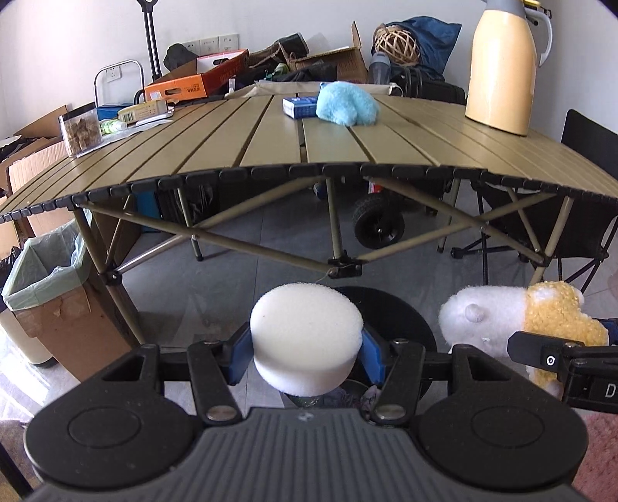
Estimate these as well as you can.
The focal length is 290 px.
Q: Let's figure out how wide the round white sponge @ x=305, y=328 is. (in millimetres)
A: Maybe 49 mm.
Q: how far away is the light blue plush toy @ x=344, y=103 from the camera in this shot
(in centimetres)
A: I'd estimate 33.6 cm.
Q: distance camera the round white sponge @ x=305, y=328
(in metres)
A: About 0.124 m from the camera.
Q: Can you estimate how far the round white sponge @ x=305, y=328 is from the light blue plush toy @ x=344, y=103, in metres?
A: Looks like 0.318 m.
